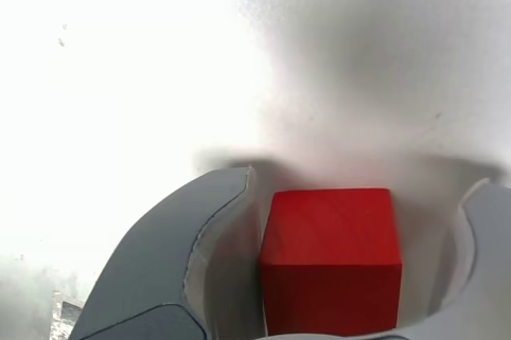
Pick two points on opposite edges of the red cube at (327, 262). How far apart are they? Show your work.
True span ≈ 3.7 cm
Edges: (260, 262), (401, 262)
Apparent span = 401 − 260 = 141 px
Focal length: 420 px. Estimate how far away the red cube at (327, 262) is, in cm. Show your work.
Distance = focal length × true span ÷ apparent span = 420 × 3.7 ÷ 141 = 11.0 cm
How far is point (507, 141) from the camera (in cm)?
12.3
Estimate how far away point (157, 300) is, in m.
0.077
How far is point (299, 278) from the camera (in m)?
0.114
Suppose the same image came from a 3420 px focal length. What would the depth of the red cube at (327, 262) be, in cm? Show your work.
Distance = focal length × true span ÷ apparent span = 3420 × 3.7 ÷ 141 = 89.7 cm
